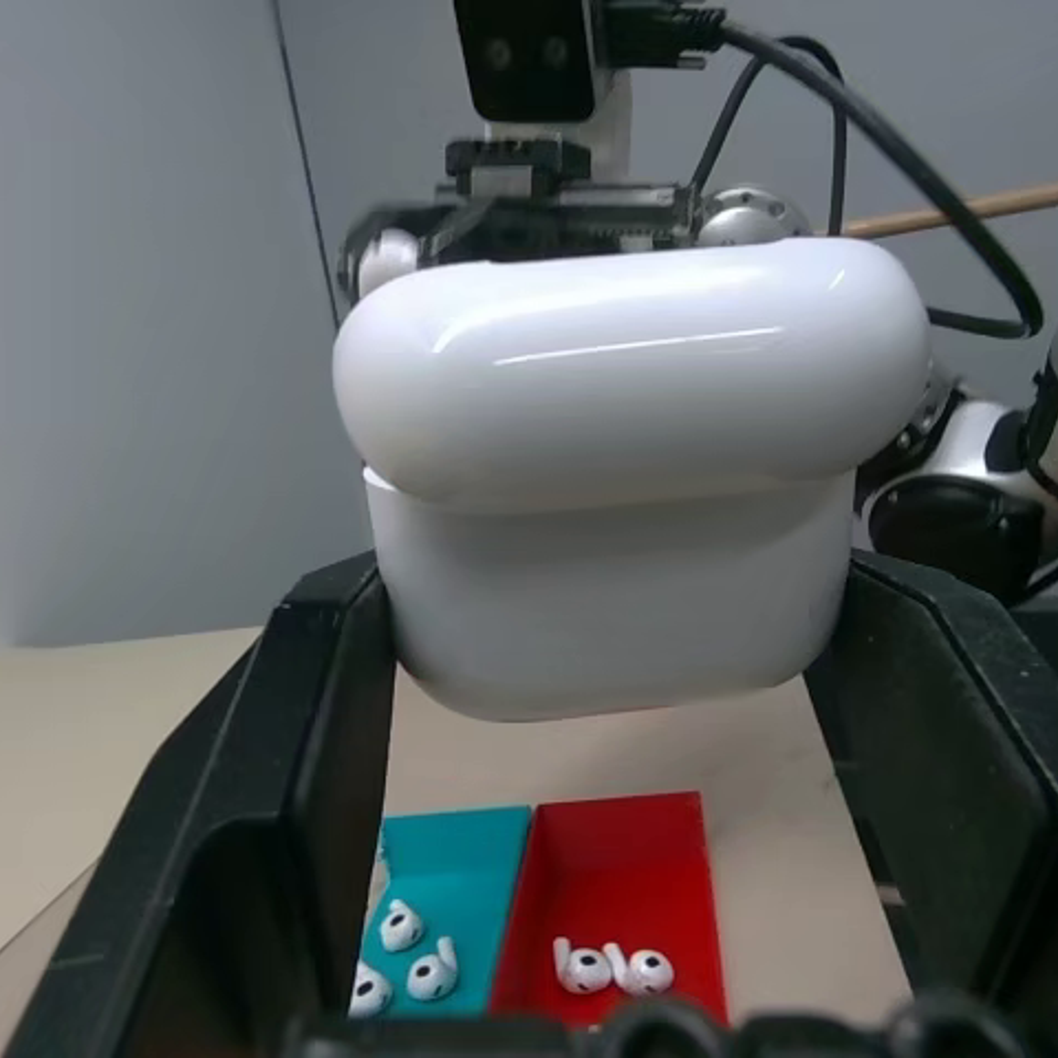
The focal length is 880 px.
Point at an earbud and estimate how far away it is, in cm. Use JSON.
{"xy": [430, 981], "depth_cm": 30.9}
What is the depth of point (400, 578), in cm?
8.7
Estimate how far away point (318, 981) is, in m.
0.068
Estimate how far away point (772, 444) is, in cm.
7.2
